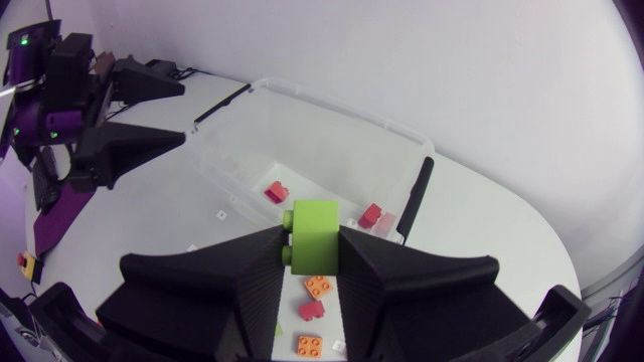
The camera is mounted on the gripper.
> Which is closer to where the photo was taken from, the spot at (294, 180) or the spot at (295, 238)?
spot at (295, 238)
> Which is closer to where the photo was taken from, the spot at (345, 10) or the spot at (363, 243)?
spot at (363, 243)
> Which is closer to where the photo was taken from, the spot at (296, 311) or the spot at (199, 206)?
spot at (296, 311)
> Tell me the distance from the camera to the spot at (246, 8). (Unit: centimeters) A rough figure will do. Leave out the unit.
49
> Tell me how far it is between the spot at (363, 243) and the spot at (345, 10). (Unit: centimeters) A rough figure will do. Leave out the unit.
48
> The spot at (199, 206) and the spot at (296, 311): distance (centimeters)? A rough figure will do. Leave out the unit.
26
